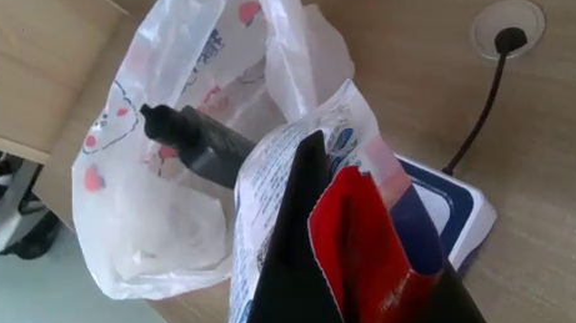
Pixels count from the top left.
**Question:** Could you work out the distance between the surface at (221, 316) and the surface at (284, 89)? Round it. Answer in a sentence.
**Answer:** The actual distance between the surface at (221, 316) and the surface at (284, 89) is close to 0.23 m.

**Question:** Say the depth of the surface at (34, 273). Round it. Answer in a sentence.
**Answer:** From the look of it, the surface at (34, 273) is 1.85 m from the camera.

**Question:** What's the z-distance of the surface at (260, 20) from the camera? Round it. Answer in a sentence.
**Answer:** The depth of the surface at (260, 20) is 0.42 m.

